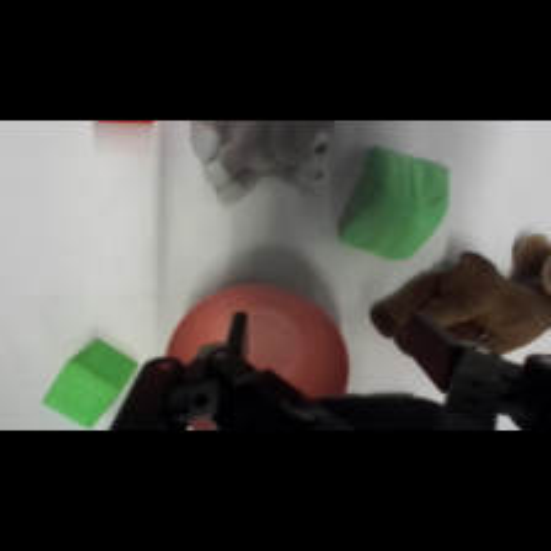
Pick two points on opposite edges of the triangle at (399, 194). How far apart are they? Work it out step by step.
Real size ≈ 9.2 cm
Edges: (379, 253), (413, 158)
Size in the image = sqrt((413 - 379)^2 + (253 - 158)^2) = 101 px
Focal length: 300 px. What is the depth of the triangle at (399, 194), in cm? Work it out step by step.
Depth = focal length * real size / size in the image = 300 * 9.2 / 101 = 27.3 cm
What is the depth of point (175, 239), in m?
0.32
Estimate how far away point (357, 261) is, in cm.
32.1
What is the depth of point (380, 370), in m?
0.35
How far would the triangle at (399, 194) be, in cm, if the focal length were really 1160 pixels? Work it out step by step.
Depth = focal length * real size / size in the image = 1160 * 9.2 / 101 = 105.7 cm
